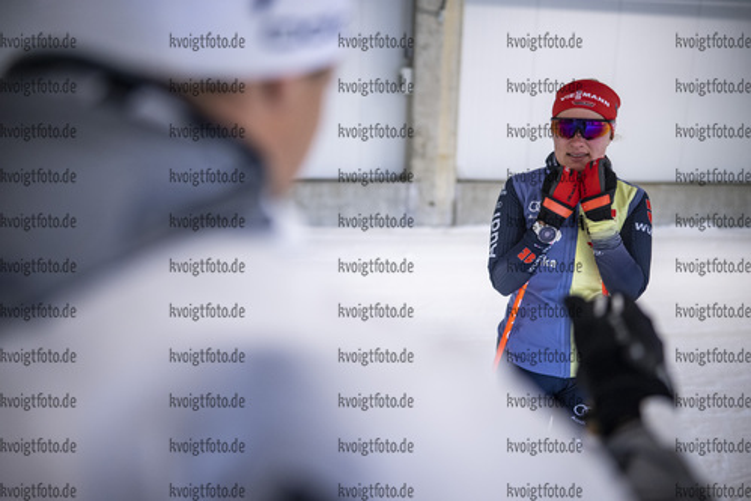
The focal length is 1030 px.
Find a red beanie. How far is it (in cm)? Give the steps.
Location: (587, 98)
Opposite edges: (556, 95), (619, 101)
Apparent size = √((619 - 556)² + (101 - 95)²) = 63 px
Physical size ≈ 18.5 cm
Distance = focal length · physical size / apparent size = 1030 · 18.5 / 63 = 302.5 cm
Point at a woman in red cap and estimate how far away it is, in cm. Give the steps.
Location: (566, 239)
Opposite edges: (542, 387), (596, 83)
Apparent size = √((596 - 542)² + (387 - 83)²) = 309 px
Physical size ≈ 89.5 cm
Distance = focal length · physical size / apparent size = 1030 · 89.5 / 309 = 298.3 cm
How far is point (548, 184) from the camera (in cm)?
297.4
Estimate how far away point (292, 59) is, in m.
1.938
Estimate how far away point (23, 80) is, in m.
1.833
